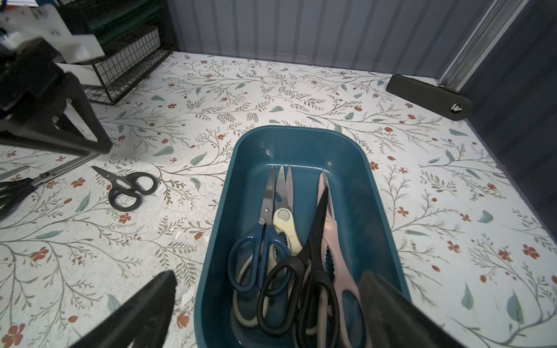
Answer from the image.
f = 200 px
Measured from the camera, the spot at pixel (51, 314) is 0.195 m away.
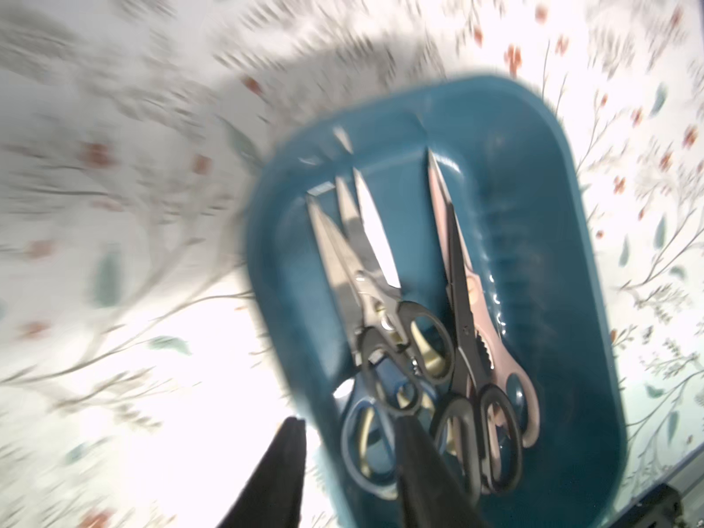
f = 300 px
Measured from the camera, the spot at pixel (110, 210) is 0.148 m away.
